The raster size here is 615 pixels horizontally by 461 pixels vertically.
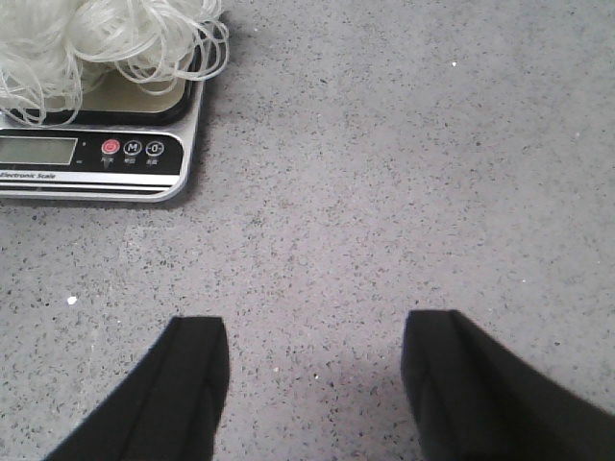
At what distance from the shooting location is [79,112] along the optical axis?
1.042 ft

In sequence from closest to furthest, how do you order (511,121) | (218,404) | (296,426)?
(218,404)
(296,426)
(511,121)

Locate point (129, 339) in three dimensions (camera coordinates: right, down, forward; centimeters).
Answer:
(-10.1, 6.9, 27.6)

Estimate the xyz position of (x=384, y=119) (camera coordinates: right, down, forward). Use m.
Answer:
(0.061, -0.076, 0.359)

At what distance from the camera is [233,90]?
37.2 cm

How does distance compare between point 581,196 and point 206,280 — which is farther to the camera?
point 581,196

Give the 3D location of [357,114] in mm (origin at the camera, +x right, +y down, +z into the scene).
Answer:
(41, -80, 361)

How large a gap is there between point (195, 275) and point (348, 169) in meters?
0.128

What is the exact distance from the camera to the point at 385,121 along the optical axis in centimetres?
35.8

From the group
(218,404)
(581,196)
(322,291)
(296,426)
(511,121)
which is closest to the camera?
(218,404)

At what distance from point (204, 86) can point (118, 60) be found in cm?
7.1

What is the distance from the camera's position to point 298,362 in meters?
0.270

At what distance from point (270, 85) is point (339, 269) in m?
0.165

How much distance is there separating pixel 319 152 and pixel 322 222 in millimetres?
58

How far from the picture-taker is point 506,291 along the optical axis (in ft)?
0.956

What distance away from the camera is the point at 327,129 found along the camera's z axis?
354 mm

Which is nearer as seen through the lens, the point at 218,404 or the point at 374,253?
the point at 218,404

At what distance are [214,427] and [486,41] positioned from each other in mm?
399

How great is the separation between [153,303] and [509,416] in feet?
0.805

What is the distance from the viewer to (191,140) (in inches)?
12.62

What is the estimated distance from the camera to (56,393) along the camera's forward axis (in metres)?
0.261

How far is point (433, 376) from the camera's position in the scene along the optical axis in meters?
0.087

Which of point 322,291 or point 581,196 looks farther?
point 581,196
